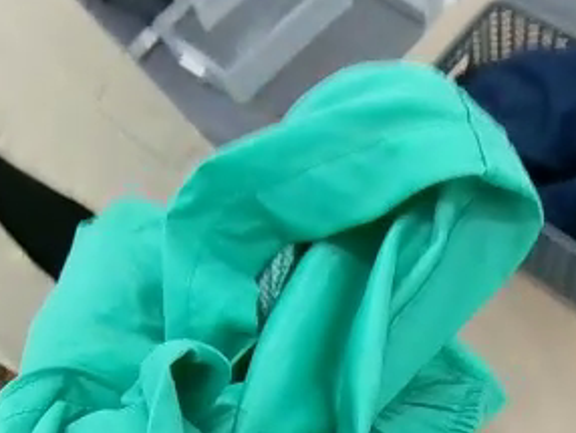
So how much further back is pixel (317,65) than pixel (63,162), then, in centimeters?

130.7 cm

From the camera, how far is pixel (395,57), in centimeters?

204.8 cm

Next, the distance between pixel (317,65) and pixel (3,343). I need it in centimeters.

145.9 cm

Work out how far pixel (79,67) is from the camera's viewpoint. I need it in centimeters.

77.8 cm

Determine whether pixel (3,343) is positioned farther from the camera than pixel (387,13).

No

